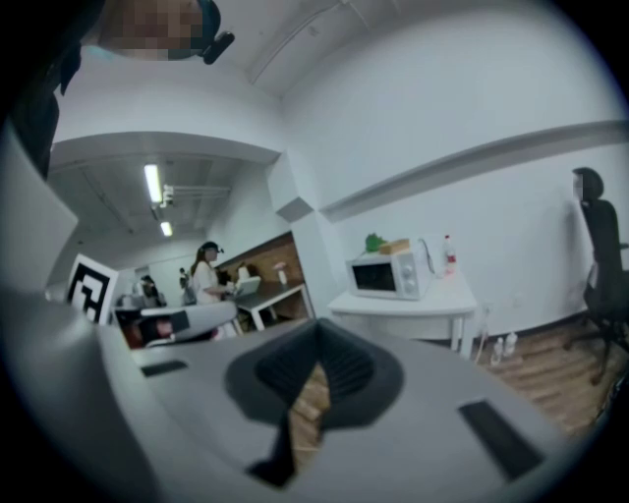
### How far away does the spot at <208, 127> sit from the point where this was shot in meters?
0.774 m

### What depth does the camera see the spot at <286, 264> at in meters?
2.136 m

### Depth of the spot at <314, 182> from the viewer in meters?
1.321 m

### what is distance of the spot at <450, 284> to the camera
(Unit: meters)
0.636 m

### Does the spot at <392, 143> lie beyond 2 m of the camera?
No

